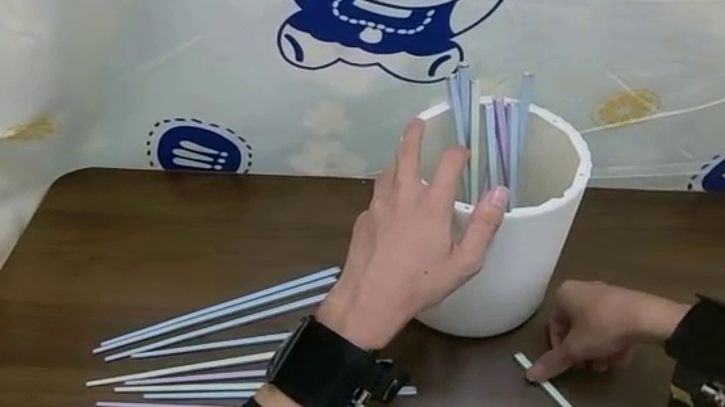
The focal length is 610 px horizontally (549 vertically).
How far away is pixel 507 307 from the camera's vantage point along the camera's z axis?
21.67 inches

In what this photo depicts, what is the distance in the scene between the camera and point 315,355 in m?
0.39

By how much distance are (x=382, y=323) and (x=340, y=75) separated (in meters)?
0.31

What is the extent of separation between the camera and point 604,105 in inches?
24.47

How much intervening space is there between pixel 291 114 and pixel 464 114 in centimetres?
21.8

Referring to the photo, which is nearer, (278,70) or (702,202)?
(278,70)

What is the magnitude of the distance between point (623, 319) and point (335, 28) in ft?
1.20

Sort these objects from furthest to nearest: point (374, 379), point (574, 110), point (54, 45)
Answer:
point (574, 110), point (54, 45), point (374, 379)

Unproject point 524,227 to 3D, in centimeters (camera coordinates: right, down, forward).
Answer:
(12.2, 2.0, 46.4)

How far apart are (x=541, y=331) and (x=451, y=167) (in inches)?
9.80

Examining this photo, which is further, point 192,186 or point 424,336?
point 192,186

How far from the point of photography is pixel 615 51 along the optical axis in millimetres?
558

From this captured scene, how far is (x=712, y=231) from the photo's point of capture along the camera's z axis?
68.6 cm

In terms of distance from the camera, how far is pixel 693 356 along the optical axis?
0.44 metres

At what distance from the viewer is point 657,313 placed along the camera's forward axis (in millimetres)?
454

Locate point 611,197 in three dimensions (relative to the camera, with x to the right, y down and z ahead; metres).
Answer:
(0.310, -0.008, 0.764)

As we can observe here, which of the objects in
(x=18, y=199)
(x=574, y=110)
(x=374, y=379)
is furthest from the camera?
(x=18, y=199)

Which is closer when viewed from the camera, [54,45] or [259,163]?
[54,45]

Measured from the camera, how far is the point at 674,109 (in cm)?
62.0

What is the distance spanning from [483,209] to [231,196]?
16.53 inches

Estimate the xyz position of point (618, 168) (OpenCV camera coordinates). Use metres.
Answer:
(0.285, -0.043, 0.683)

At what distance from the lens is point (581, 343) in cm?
51.0

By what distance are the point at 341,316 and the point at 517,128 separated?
24.7 cm
